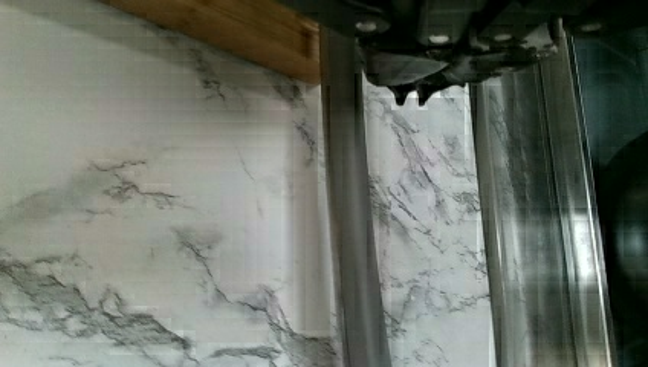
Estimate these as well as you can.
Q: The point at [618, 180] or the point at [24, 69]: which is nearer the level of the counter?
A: the point at [24, 69]
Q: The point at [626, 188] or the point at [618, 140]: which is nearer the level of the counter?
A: the point at [618, 140]
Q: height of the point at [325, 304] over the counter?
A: approx. 0 mm
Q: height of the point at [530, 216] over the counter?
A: approx. 15 mm
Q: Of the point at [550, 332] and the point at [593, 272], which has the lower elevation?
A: the point at [550, 332]
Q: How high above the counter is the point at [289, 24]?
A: approx. 20 mm
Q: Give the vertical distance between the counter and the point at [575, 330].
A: approx. 35 mm
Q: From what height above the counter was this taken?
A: approx. 177 mm
